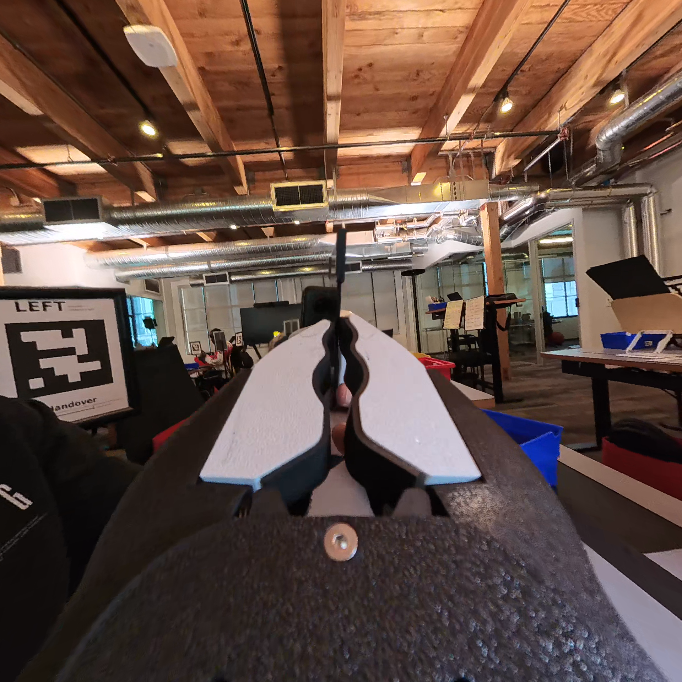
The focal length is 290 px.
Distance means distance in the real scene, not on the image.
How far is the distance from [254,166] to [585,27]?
358.2 cm

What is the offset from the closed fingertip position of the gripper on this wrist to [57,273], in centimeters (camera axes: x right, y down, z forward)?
(-433.3, -102.5, 422.8)

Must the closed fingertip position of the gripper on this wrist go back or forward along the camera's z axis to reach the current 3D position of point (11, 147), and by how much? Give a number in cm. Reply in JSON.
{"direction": "forward", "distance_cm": 294.3}

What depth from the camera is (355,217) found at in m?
3.97

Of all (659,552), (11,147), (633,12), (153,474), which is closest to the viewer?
(153,474)

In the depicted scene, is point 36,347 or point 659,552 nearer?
point 659,552

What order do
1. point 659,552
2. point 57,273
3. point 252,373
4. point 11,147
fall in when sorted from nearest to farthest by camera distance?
point 252,373 < point 659,552 < point 11,147 < point 57,273

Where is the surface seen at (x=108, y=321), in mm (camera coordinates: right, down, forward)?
(-545, -45, 670)

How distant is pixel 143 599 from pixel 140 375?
1.20 meters

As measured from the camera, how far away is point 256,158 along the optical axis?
3.68 m

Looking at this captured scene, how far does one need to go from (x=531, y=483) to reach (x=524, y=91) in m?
4.61

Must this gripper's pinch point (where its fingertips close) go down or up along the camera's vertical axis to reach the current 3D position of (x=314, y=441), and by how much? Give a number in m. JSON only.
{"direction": "down", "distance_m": 0.034}

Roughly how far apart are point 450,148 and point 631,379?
377.7 cm

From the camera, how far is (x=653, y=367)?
54.97 inches

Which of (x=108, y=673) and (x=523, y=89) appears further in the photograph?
(x=523, y=89)

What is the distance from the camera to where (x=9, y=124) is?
2801mm

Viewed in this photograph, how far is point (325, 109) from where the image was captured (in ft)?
8.93

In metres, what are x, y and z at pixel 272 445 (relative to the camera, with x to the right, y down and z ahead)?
(-0.017, 0.026, 0.070)

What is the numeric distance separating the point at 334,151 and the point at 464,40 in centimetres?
150.7

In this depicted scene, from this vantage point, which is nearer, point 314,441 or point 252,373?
point 314,441

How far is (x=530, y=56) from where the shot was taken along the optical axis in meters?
2.74

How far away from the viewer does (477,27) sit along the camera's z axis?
2333 mm

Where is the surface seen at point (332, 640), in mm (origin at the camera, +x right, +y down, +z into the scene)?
(-1, 41, 40)

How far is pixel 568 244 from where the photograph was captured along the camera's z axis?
15.870ft

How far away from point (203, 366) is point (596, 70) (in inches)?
219.41

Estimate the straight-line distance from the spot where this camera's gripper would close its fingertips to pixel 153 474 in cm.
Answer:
9.8

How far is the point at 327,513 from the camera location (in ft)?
1.57
